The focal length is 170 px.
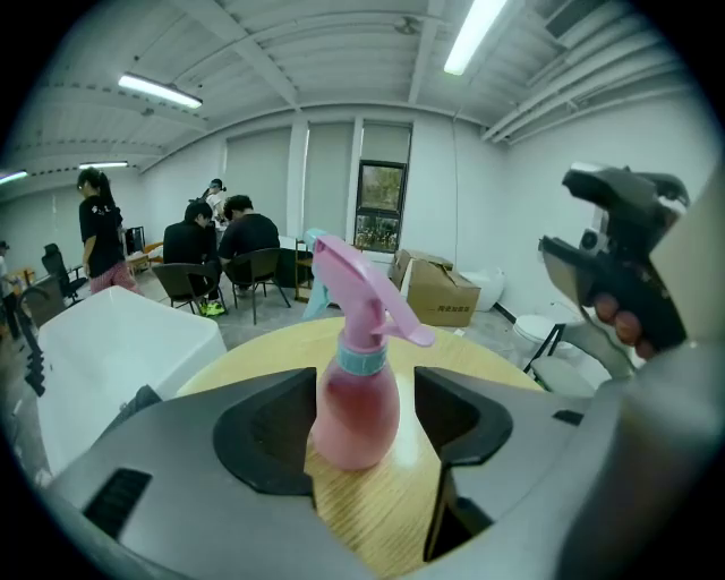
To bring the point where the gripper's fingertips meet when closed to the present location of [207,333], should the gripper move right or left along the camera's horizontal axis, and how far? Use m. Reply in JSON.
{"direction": "left", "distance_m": 0.533}

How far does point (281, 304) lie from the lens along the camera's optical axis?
1710mm

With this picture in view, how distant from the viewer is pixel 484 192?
2.006 meters

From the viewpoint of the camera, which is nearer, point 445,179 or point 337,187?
point 445,179

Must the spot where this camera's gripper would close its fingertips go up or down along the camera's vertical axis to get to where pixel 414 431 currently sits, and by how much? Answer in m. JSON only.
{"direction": "down", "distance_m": 0.113}

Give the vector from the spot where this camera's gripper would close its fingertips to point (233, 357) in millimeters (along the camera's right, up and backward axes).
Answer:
(-217, -58, -112)

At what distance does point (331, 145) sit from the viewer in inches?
83.76

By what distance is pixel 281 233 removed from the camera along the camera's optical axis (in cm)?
258.5

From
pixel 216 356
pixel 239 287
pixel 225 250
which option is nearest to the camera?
pixel 216 356

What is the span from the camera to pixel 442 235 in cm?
234.6

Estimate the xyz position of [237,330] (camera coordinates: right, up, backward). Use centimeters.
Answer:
(-107.6, -35.8, -122.3)

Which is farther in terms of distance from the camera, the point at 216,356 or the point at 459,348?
the point at 216,356

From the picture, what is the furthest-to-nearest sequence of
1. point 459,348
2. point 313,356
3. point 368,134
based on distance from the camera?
1. point 368,134
2. point 459,348
3. point 313,356

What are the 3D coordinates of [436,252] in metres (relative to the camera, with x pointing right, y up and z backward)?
(1.079, 0.542, -2.454)

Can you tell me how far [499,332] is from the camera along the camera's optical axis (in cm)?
155.7

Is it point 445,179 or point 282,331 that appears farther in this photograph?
point 445,179

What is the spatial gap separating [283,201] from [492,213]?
10.499 feet

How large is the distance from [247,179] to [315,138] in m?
1.302

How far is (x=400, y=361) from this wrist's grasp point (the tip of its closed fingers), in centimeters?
17.5

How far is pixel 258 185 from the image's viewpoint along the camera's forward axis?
2.286 m

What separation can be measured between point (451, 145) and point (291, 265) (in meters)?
2.736

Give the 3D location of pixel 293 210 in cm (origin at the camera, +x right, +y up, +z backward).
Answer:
(-109.2, 119.1, -237.9)

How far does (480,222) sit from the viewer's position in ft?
7.112

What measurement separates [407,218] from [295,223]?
5.571ft

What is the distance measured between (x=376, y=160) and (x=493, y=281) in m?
2.332

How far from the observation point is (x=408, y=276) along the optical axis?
1465 mm

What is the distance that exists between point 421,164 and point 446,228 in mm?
979
